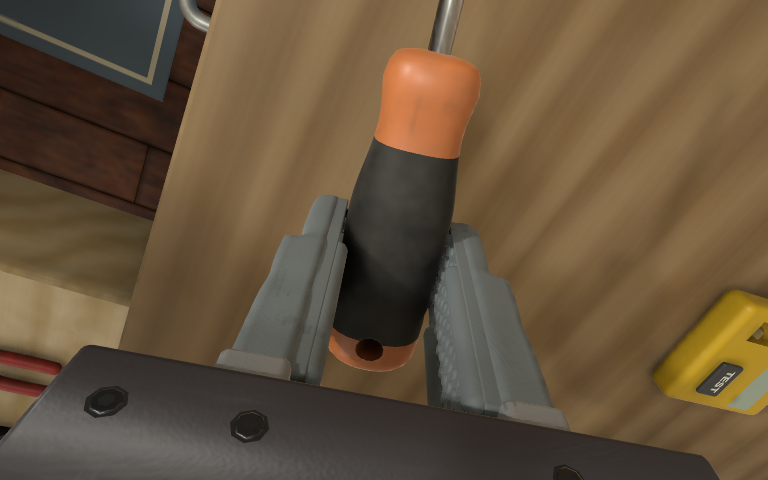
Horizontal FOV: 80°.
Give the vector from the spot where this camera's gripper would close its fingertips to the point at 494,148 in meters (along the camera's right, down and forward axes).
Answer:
(0.057, -0.051, 0.089)

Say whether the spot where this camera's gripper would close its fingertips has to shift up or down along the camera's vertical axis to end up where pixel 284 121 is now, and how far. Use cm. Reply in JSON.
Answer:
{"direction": "up", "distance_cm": 6.1}

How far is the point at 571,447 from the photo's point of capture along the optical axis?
0.217 ft

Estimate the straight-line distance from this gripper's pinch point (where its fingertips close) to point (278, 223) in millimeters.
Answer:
119

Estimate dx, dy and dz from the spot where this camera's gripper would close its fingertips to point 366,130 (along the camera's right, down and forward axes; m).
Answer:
(-0.011, -0.058, 0.078)

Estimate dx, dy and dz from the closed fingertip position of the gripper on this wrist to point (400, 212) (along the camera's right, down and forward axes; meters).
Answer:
(0.003, -0.009, -0.029)

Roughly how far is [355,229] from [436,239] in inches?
0.92

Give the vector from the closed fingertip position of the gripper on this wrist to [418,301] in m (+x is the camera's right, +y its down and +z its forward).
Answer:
(0.009, 0.017, -0.015)

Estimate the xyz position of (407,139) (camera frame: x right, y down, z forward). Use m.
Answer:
(0.006, -0.026, 0.119)

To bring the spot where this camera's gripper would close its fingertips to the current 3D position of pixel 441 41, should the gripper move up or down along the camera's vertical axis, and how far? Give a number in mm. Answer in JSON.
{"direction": "up", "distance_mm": 52}

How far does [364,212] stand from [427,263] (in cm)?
2.4

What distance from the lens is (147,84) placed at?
3.282 ft

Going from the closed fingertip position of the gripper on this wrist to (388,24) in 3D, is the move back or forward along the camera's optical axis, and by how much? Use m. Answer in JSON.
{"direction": "forward", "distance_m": 0.054}

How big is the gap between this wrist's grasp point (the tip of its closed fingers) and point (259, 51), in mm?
119

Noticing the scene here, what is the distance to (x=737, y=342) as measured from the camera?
303 mm

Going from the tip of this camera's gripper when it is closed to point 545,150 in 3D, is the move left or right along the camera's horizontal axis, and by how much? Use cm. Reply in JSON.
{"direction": "right", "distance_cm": 8.5}

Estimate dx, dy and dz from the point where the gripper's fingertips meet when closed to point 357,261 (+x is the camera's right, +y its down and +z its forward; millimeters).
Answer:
(-10, 4, -20)

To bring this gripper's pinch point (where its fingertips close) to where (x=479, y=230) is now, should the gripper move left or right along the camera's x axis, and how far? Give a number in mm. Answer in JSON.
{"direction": "right", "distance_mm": 54}

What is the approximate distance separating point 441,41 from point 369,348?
96mm

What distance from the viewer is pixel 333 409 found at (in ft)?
0.206
